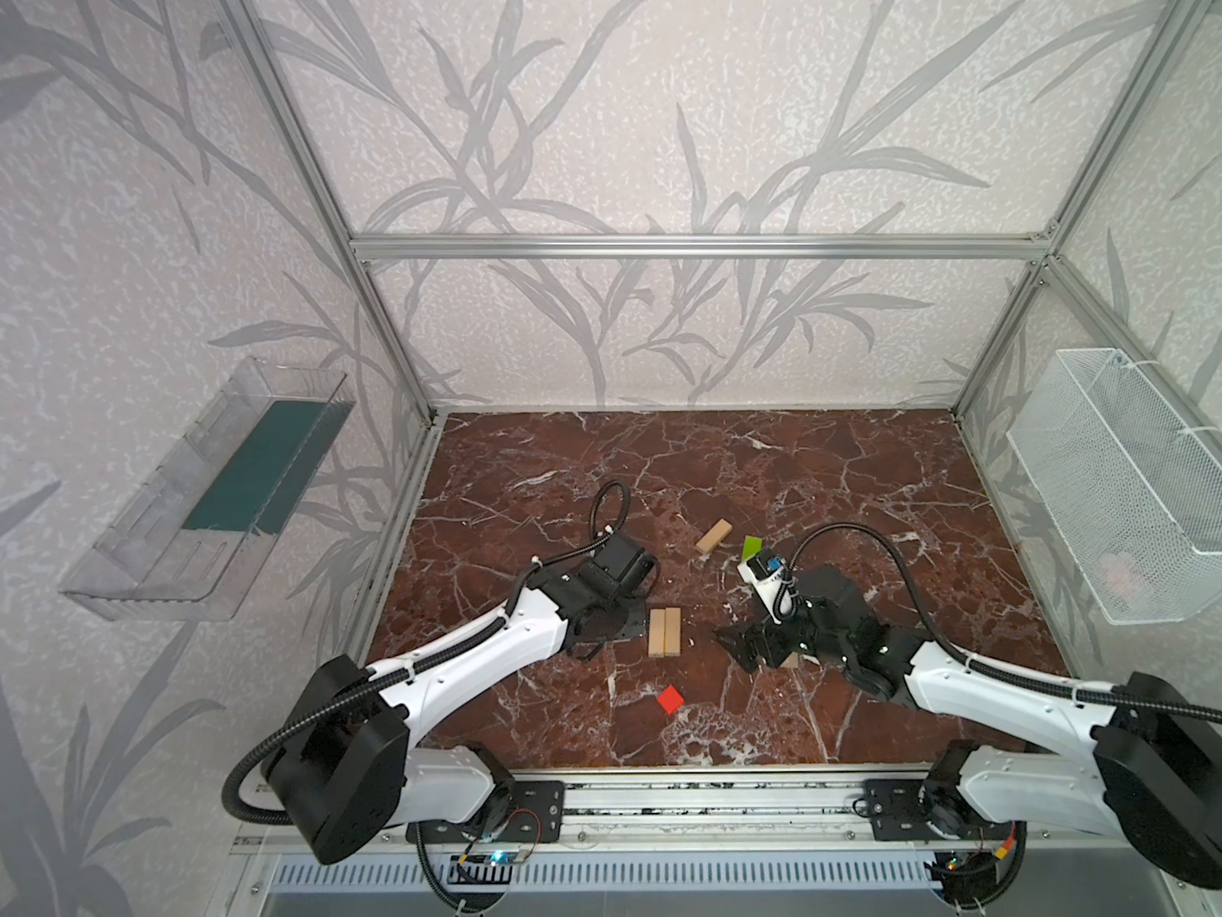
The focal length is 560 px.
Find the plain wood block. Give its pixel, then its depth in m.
(656, 620), 0.917 m
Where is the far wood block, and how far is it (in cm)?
(716, 532), 103.3 cm
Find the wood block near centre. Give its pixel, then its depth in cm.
(672, 619), 92.3 cm
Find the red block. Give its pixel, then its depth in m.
(670, 699), 0.844 m
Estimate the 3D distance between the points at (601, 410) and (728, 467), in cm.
32.8
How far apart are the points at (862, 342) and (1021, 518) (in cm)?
46.2
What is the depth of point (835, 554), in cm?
101.3
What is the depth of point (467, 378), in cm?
122.0
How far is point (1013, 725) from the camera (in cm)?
50.8
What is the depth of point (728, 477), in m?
1.129
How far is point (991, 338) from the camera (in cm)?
112.9
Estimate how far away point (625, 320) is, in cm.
111.6
